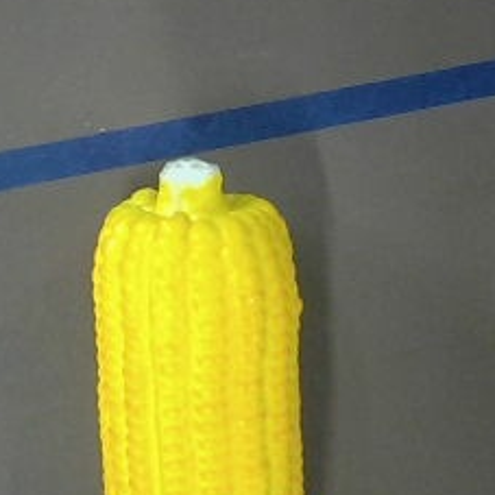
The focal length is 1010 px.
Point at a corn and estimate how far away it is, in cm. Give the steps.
Position in the image: (199, 304)
Edge pixels: (98, 396), (296, 393)
Size in pixels = sqrt((296 - 98)**2 + (396 - 393)**2) = 198 px
Real size ~ 4.8 cm
Depth = focal length * real size / size in pixels = 1010 * 4.8 / 198 = 24.5 cm
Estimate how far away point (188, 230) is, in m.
0.23
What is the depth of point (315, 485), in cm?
28.5
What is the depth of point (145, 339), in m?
0.23
